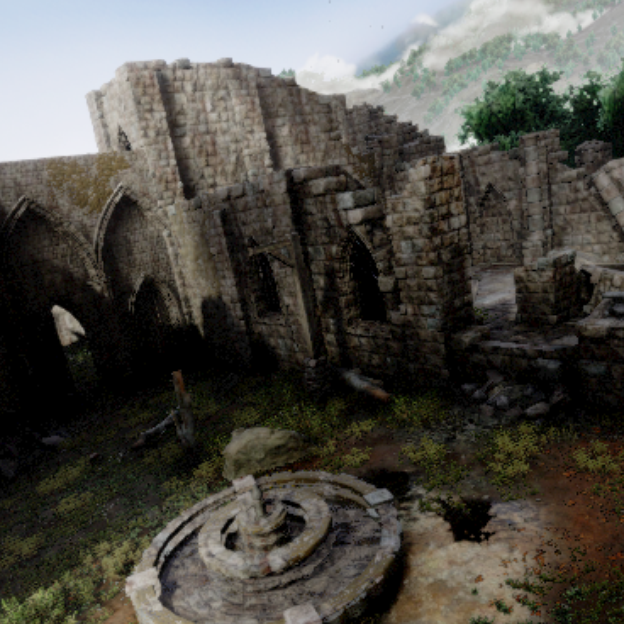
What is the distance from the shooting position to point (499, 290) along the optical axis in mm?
22920

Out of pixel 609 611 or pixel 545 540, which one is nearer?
pixel 609 611

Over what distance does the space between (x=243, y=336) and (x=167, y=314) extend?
5.47 metres

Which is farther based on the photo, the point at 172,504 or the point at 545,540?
the point at 172,504

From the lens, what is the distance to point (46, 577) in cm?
924

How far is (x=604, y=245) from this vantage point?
24401mm

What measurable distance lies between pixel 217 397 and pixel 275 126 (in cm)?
1591

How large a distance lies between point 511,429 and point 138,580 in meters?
7.16

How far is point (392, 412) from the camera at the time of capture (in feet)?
41.2

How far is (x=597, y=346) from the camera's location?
417 inches

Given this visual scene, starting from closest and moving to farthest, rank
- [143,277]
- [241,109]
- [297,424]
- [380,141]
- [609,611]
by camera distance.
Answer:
[609,611]
[297,424]
[143,277]
[241,109]
[380,141]

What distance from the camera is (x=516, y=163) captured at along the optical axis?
26.7 m

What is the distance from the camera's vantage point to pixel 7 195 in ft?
67.7

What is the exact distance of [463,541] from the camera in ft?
25.7

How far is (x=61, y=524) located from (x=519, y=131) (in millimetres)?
37774

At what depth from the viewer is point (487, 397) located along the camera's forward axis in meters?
12.1

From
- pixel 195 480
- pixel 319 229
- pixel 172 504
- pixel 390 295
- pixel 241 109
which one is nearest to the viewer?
pixel 172 504

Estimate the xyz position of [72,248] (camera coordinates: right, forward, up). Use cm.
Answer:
(-984, 2243, 253)

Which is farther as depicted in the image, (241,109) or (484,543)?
(241,109)

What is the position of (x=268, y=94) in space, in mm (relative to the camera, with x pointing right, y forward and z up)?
(-2197, 28294, 10874)

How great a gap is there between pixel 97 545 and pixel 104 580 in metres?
1.42

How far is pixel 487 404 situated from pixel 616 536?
452 cm

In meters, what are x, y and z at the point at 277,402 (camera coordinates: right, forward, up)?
(-1.05, 16.05, -2.75)
